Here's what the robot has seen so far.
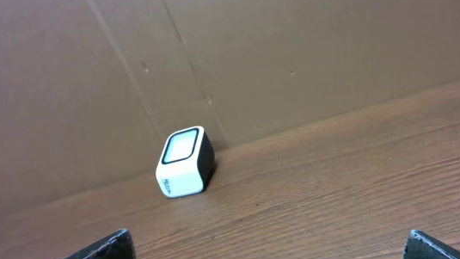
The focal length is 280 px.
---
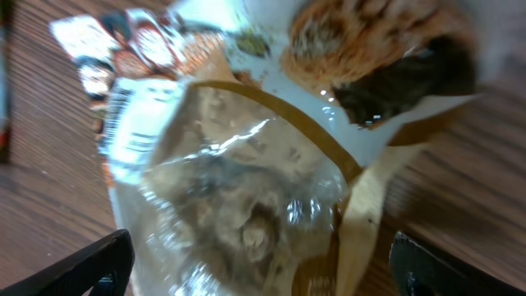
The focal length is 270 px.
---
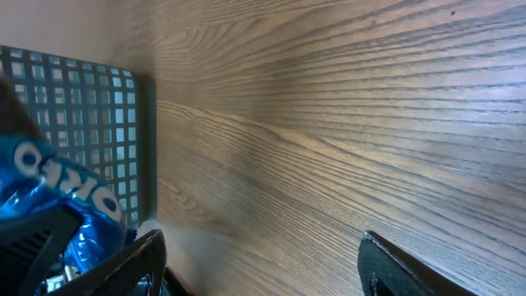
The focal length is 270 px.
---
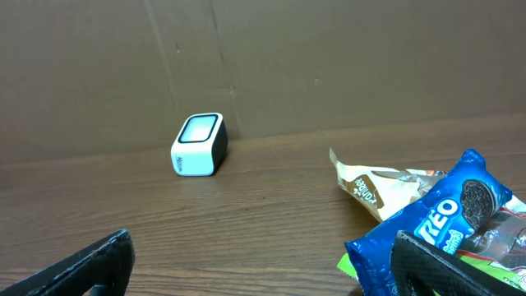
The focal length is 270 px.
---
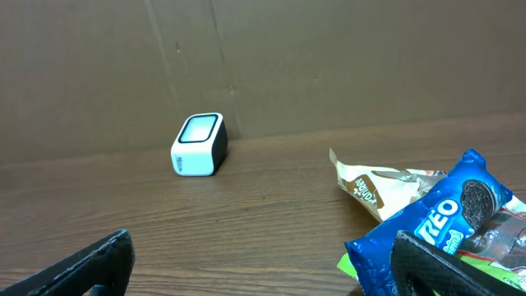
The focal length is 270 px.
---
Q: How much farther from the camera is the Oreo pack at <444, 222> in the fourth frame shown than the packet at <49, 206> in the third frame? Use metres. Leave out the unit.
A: 0.059
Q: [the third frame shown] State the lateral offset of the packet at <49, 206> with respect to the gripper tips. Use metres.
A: 0.127 to the left
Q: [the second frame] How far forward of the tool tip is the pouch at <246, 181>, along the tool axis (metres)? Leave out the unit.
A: 0.021
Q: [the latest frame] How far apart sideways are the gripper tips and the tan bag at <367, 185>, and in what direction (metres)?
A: 0.133 to the right
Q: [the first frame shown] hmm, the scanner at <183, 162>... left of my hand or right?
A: left
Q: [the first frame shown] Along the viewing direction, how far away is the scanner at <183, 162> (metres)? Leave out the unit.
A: 0.509
